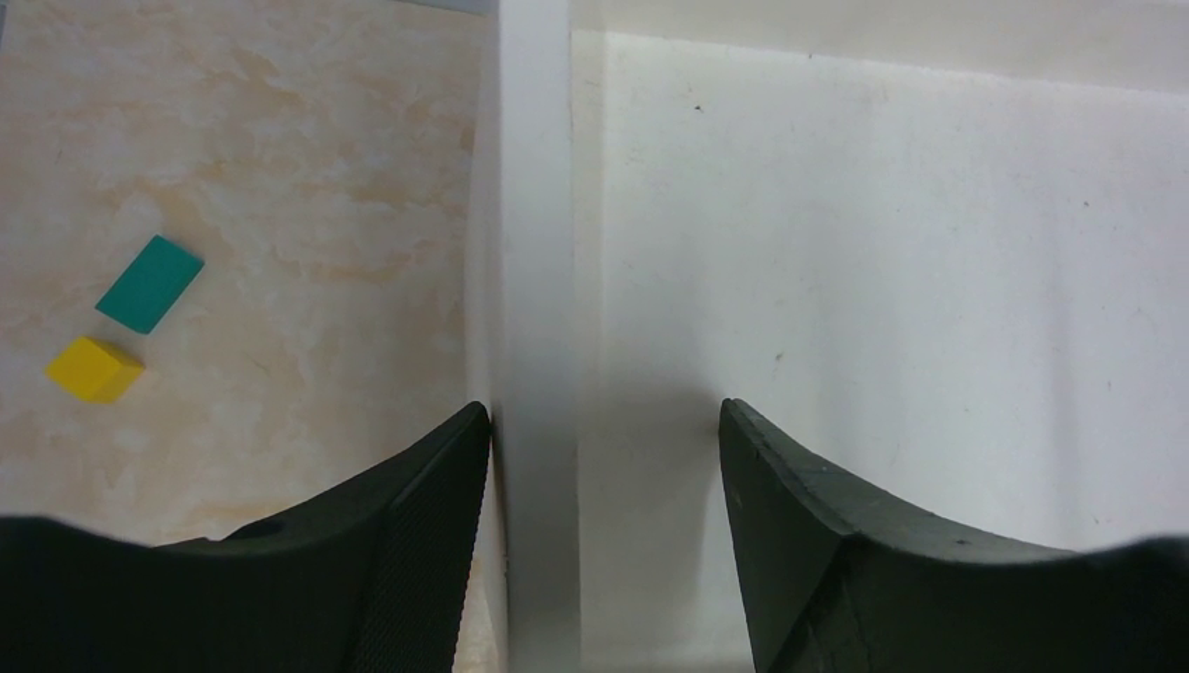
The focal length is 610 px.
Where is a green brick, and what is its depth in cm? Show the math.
Pixel: (163, 269)
Endpoints: (121, 321), (180, 248)
Size in pixels = sqrt((180 - 121)**2 + (321 - 248)**2) = 94 px
True size ~ 4.9 cm
Distance = focal length * true size / size in pixels = 610 * 4.9 / 94 = 31.8 cm
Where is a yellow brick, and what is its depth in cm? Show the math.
Pixel: (93, 370)
Endpoints: (76, 396), (111, 344)
Size in pixels = sqrt((111 - 76)**2 + (396 - 344)**2) = 63 px
True size ~ 3.0 cm
Distance = focal length * true size / size in pixels = 610 * 3.0 / 63 = 29.0 cm
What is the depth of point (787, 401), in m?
0.16
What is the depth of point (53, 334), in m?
0.32
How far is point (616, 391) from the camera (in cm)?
14.6
